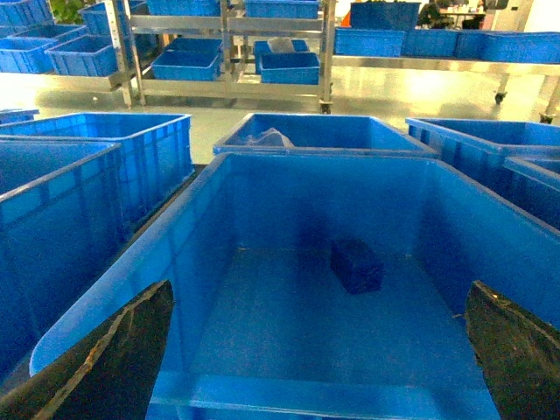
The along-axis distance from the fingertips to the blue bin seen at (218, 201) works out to 31.3 cm.
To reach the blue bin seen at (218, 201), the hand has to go left.
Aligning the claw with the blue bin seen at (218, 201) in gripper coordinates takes 9.3 cm to the left and 13.5 cm down.
